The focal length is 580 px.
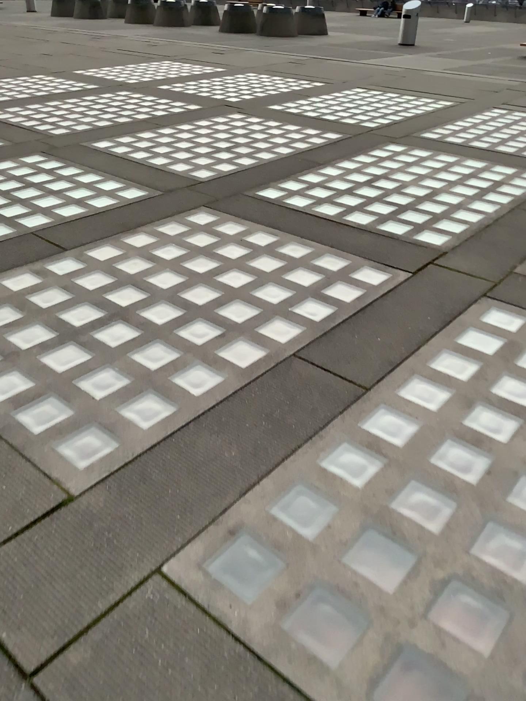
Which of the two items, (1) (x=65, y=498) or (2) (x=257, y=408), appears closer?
(1) (x=65, y=498)

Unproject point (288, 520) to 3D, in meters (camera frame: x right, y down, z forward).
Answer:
(0.08, 0.55, 1.80)

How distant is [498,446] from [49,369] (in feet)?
5.89

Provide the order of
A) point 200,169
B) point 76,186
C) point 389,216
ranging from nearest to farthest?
1. point 389,216
2. point 76,186
3. point 200,169

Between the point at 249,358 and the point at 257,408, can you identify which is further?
the point at 249,358

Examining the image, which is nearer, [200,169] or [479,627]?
[479,627]

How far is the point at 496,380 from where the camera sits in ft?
7.95

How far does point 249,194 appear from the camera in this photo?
14.6 ft

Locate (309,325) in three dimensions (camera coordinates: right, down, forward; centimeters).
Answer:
(23, -8, 278)

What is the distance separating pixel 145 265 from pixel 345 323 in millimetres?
1257

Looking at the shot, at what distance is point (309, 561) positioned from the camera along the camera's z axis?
1.66 metres

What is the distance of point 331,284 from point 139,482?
1.70 m

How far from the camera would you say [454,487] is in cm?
192

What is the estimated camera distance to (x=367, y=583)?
160 centimetres

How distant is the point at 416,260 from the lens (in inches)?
138

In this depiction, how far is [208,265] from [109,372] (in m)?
1.14

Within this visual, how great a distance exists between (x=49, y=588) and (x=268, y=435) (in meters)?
0.87

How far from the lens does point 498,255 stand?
3.56 m

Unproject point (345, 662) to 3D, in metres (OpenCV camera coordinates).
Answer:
(0.20, 0.77, 1.41)

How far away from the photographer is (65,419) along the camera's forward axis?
2170mm

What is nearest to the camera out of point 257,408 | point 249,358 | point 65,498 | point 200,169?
point 65,498

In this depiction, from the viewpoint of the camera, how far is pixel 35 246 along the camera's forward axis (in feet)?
11.7

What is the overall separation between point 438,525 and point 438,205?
311 centimetres
